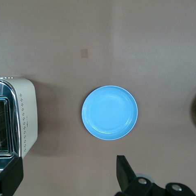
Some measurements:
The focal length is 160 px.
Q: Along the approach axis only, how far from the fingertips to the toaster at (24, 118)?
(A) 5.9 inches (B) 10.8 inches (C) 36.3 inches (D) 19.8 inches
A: B
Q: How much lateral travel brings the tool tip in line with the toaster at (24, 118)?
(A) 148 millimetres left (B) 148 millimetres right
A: A
